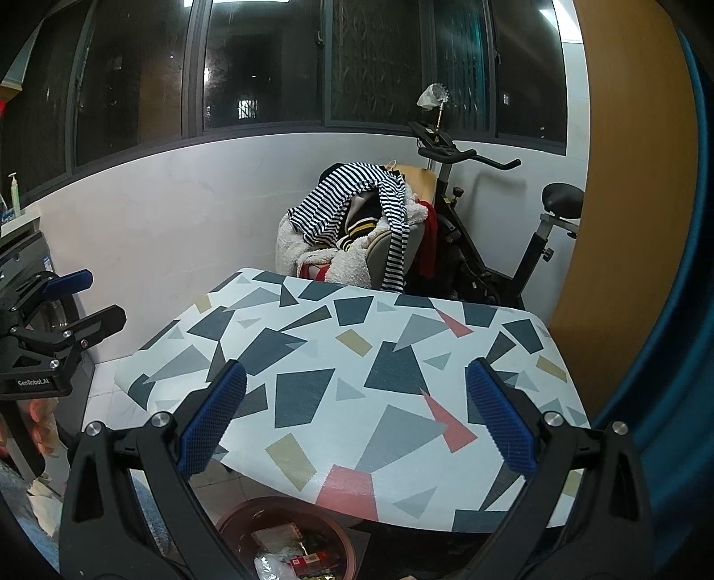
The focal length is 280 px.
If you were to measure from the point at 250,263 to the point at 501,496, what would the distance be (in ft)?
4.54

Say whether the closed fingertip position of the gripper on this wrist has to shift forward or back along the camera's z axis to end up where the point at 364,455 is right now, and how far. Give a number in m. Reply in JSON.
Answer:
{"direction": "forward", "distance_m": 0.216}

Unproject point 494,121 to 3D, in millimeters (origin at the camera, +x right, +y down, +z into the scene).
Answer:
(789, -947, 1230)

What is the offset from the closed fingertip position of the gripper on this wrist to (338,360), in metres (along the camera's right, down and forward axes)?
(-0.037, 0.112, 0.405)

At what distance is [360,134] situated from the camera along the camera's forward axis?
1338 millimetres

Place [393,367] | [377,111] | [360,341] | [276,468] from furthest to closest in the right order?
[377,111] > [360,341] > [393,367] > [276,468]

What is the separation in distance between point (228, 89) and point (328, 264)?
1.08 m

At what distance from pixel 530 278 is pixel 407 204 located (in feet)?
2.44

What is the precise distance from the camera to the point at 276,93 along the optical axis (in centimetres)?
118.0

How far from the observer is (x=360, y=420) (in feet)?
1.33

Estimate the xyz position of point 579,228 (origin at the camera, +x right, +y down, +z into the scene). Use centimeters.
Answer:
(54.1, -14.0, 49.6)

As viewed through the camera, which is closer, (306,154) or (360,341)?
(360,341)

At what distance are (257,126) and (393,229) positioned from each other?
3.125 feet

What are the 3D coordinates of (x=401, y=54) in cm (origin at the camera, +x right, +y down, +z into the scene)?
(30.8, -161.3, 138.4)

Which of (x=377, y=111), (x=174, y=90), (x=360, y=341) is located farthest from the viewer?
(x=377, y=111)

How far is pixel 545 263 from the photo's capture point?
43.04 inches

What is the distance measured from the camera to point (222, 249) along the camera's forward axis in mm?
1239

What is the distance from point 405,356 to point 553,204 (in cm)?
74.2

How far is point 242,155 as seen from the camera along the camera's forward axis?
1098 mm

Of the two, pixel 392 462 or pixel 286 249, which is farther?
pixel 286 249

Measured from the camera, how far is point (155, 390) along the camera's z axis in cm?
41.3

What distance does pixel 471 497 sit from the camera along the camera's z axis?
0.27 meters

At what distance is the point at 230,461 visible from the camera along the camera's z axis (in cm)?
32.1

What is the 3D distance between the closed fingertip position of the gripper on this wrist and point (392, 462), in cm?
30.1

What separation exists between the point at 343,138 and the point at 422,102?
2.160ft

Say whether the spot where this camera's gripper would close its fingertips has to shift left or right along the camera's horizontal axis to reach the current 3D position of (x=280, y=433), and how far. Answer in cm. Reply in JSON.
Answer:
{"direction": "left", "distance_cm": 12.2}

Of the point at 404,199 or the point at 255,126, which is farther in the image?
the point at 255,126
